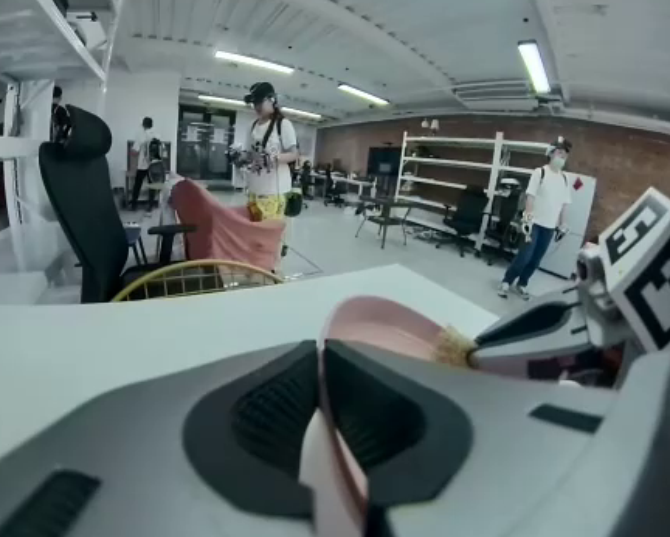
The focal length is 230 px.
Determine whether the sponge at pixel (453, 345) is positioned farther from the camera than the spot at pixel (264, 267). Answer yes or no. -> no
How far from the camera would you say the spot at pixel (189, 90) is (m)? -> roughly 3.625 metres
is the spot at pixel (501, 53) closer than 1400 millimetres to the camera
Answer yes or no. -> no
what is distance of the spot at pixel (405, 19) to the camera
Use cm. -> roughly 172.1 centimetres
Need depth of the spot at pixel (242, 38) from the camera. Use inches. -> roughly 87.3 inches
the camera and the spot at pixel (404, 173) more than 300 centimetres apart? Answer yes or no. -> yes
